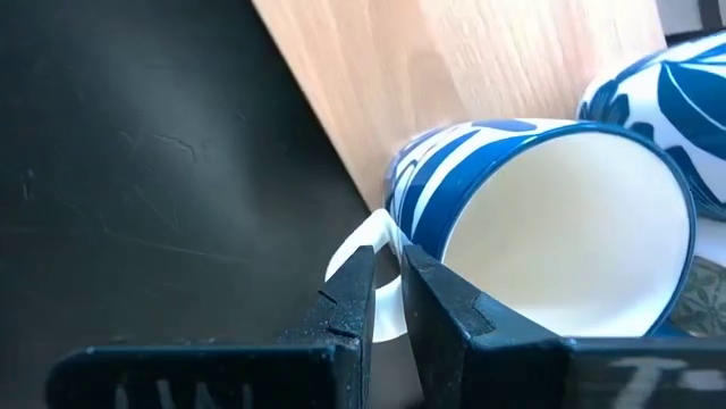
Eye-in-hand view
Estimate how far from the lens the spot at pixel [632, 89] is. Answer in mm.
171 mm
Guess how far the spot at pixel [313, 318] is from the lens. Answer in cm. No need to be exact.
6 cm
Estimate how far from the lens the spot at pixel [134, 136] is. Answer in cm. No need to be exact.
22 cm
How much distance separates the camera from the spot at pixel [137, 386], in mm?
35 mm
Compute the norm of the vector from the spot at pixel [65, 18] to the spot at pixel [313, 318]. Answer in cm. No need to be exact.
24 cm
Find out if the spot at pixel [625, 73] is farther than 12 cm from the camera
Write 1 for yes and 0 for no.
1
